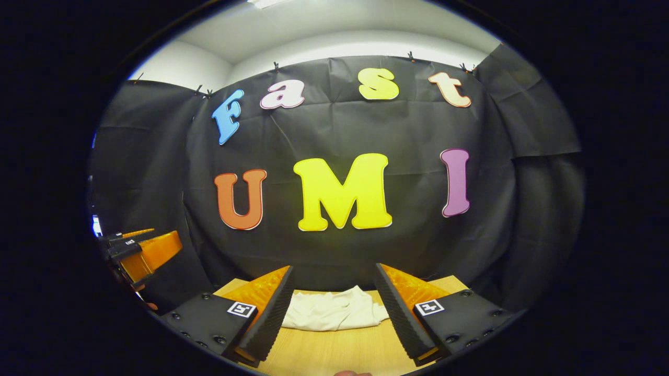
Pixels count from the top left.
How far away from the viewer does the surface at (400, 241) sit?
0.595 metres.
In this picture, how far from the camera is the surface at (385, 110)?
0.613 metres.
How far does the surface at (286, 126) lie from the point of view of this shot?
0.660 metres.
camera to the surface at (398, 148) distance pls
0.599 metres.
What is the Euclidean distance between the surface at (385, 110) and the surface at (335, 202)?
0.490 metres.
How far would I have to move to get from the surface at (400, 241) to the surface at (286, 126) in a straight line?
0.725 metres.
